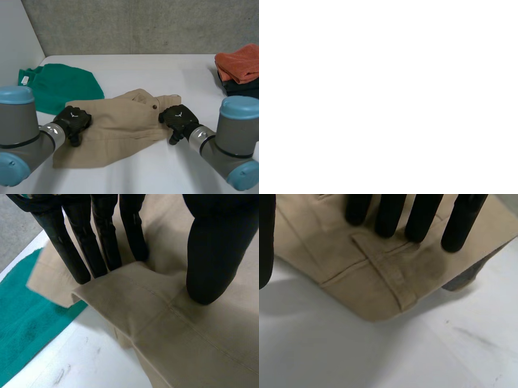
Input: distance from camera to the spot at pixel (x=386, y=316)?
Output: roughly 6 inches
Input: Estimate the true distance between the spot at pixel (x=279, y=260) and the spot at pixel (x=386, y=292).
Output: roughly 3 inches
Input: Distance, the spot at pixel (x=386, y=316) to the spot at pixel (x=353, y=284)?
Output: roughly 1 inch
